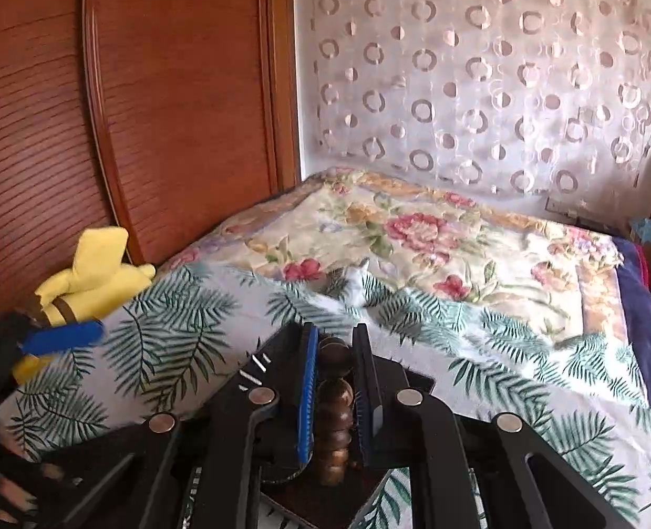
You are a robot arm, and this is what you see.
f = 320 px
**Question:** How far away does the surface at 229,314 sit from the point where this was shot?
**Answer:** It's about 35.4 centimetres away.

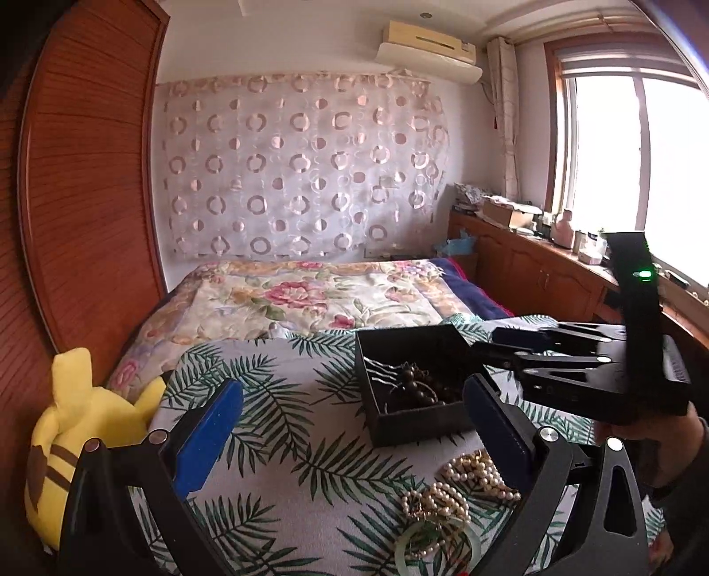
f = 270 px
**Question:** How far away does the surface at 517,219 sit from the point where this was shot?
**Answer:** It's about 154.2 centimetres away.

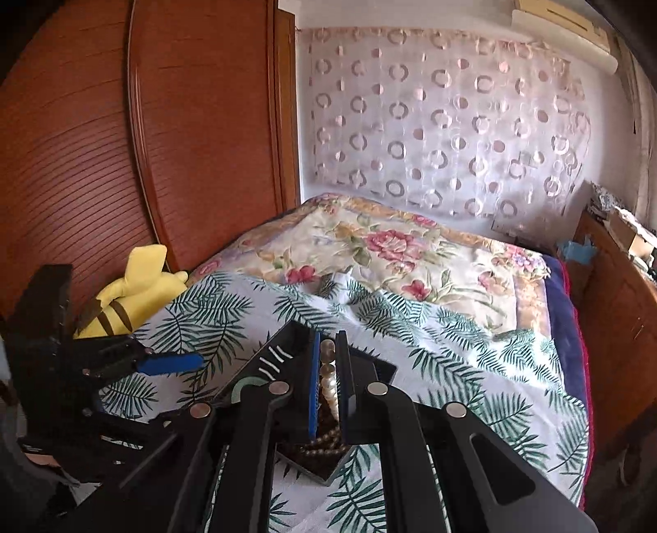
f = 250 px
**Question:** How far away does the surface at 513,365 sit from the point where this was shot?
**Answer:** It's about 51.6 centimetres away.

